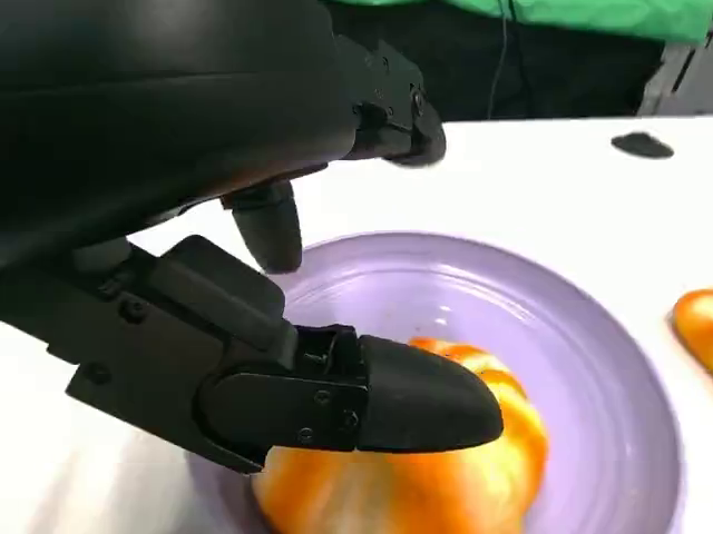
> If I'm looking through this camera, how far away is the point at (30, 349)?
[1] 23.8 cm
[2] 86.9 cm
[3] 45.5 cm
[1] 23.8 cm
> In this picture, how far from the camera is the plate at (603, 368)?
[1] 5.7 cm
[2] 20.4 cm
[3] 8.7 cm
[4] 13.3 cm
[2] 20.4 cm
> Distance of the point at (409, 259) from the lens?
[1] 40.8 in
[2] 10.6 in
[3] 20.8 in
[2] 10.6 in
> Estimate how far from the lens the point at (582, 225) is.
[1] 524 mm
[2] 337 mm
[2] 337 mm
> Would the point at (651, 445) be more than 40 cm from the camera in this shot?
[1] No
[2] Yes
[1] No
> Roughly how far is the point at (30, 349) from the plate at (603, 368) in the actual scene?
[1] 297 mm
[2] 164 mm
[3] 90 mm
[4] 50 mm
[1] 297 mm
